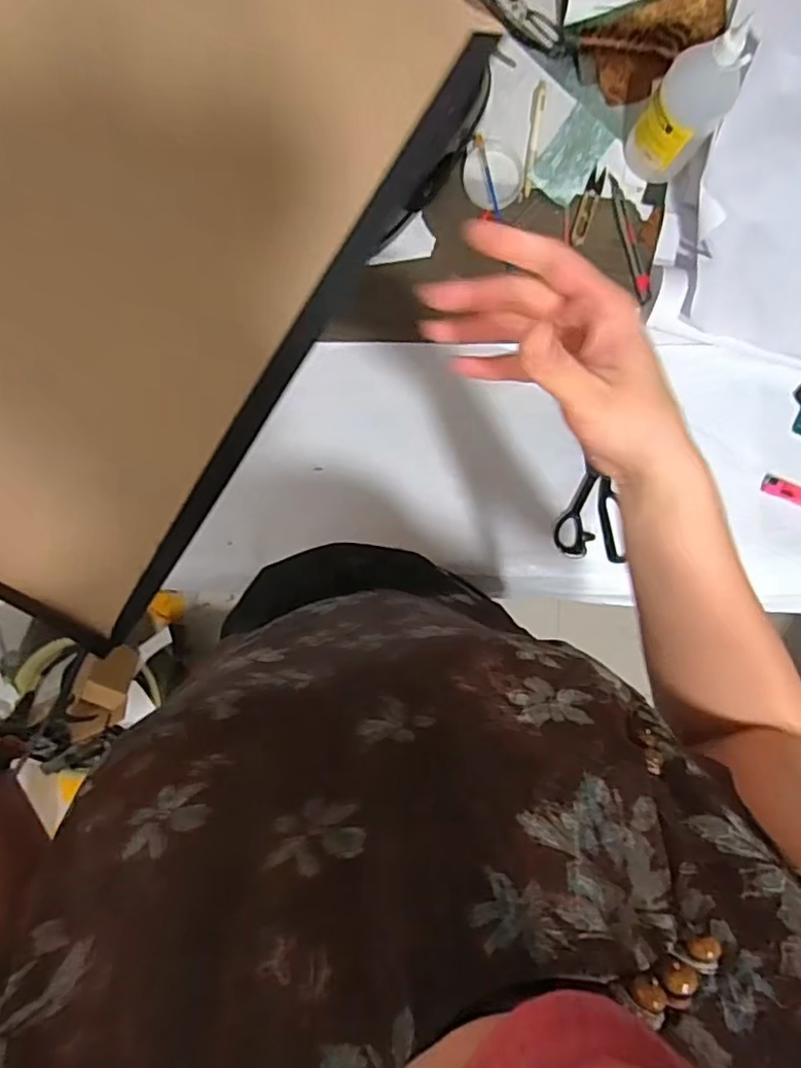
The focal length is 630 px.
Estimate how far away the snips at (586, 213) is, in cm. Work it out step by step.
Edges: (600, 169), (571, 246)
True span ≈ 10.1 cm
Span in the image = sqrt((600 - 571)^2 + (246 - 169)^2) = 82 px
Distance = focal length * true span / span in the image = 630 * 10.1 / 82 = 77.6 cm
